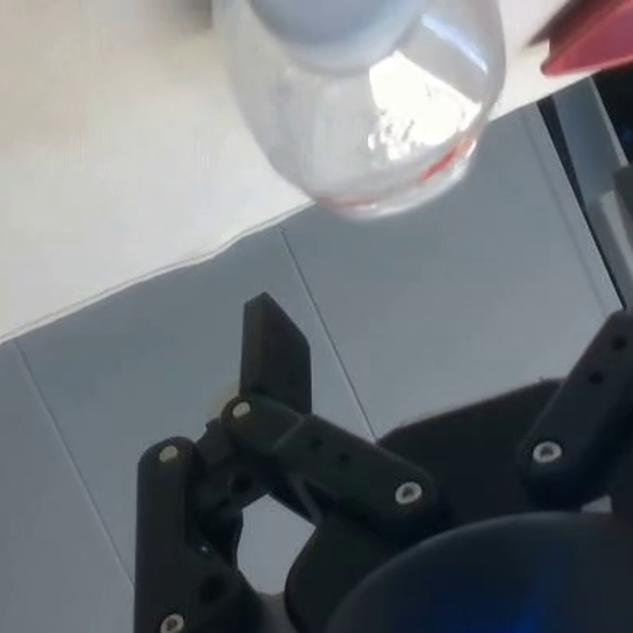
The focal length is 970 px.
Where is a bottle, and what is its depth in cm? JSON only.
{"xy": [367, 97], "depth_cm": 20.2}
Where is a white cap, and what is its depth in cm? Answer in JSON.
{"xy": [326, 32], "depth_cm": 16.6}
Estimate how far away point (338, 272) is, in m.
1.276
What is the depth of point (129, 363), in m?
1.237
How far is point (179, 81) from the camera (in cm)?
30.7
